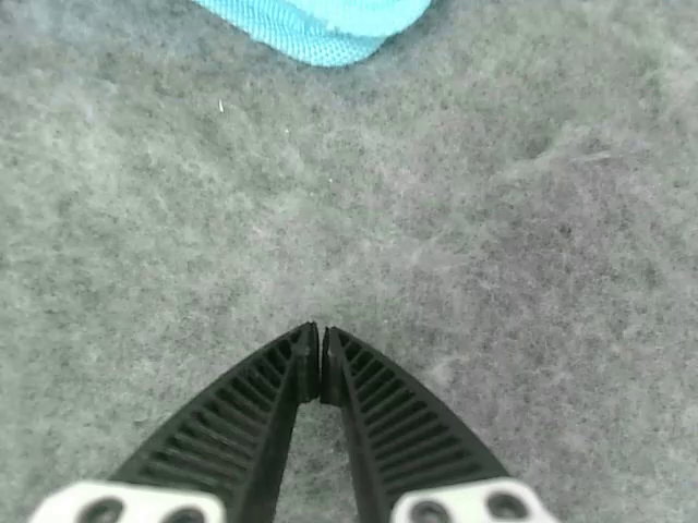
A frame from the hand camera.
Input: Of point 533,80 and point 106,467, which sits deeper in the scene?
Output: My answer is point 533,80.
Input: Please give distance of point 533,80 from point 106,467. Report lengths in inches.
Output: I get 6.4 inches.
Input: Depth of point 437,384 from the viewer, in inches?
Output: Depth: 5.5 inches.
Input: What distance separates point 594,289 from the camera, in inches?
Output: About 5.8 inches.
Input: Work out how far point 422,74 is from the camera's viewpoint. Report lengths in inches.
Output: Roughly 5.7 inches.
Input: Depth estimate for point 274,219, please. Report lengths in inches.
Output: It's roughly 5.3 inches from the lens.
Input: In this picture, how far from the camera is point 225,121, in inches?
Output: About 5.4 inches.
